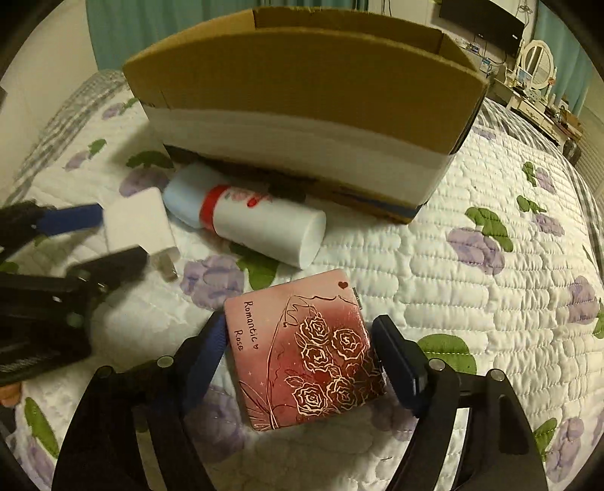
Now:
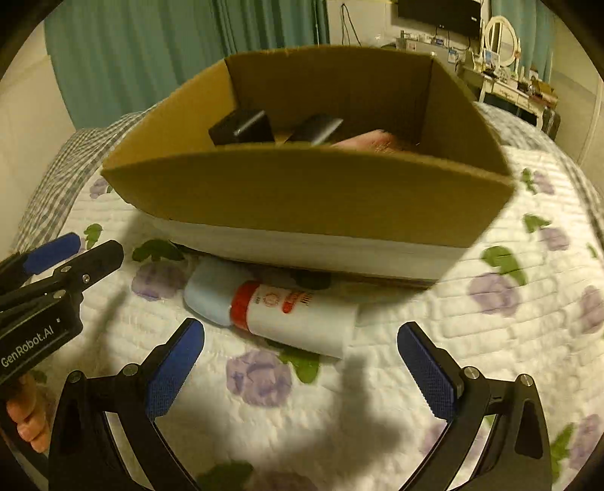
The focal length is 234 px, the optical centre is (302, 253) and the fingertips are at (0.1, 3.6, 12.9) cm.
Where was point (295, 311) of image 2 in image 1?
[258, 206]
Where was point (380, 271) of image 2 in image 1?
[355, 179]
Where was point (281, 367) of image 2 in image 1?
[236, 273]
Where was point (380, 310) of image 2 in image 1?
[349, 232]
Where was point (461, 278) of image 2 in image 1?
[441, 224]
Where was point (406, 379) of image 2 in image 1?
[366, 311]
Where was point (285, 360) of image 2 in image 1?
[242, 267]
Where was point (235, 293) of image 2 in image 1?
[209, 191]
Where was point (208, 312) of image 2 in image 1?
[182, 212]
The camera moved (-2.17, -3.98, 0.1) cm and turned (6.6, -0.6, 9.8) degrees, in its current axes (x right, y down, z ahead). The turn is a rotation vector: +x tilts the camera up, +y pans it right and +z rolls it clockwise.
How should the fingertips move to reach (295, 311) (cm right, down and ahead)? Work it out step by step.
Same point in image 1: (258, 206)
Lens distortion: small
Without the rotation = (258, 206) rotated by (-6.6, 0.6, -9.8) degrees = (256, 241)
Shift in y = 241 - 311 = -70 px
Pixels from centre = 241 - 253 = -12 px
Depth = (focal length * move down - pixels from centre * move ahead) / shift = (234 * (-3.98) - (-12) * 0.1) / (-70) = (-931.32 - (-1.2)) / (-70) = -930.12 / (-70) = 13.3 cm
Right of the camera = (x - centre x) * depth / focal length = (295 - 302) * 13.3 / 234 = -0.4 cm
Down from the camera = (y - centre y) * depth / focal length = (311 - 253) * 13.3 / 234 = 3.3 cm
Offset = (right, down, depth) - fingertips = (-0.4, 3.3, 13.3) - (0.1, 3.6, 12.9) = (-0.5, -0.3, 0.4) cm
Is that point where the fingertips would close? yes
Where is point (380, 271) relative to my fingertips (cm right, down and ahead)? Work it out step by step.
Same point in image 1: (355, 179)
Lens distortion: small
Without the rotation = (355, 179) rotated by (-6.6, 0.6, -9.8) degrees = (345, 200)
Shift in y = 200 - 271 = -71 px
Pixels from centre = 200 - 253 = -53 px
Depth = (focal length * move down - pixels from centre * move ahead) / shift = (234 * (-3.98) - (-53) * 0.1) / (-71) = (-931.32 - (-5.3)) / (-71) = -926.02 / (-71) = 13.0 cm
Right of the camera ≈ 4.6 cm
Down from the camera ≈ 1.1 cm
Offset = (right, down, depth) - fingertips = (4.6, 1.1, 13.0) - (0.1, 3.6, 12.9) = (4.5, -2.5, 0.1) cm
Is that point where the fingertips would close? no
